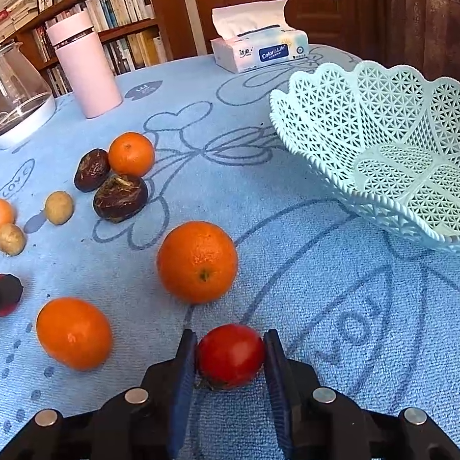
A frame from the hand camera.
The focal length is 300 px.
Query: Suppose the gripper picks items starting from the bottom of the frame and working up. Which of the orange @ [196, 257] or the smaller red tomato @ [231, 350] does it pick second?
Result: The orange.
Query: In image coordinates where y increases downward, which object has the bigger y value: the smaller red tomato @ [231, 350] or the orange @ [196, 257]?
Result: The smaller red tomato.
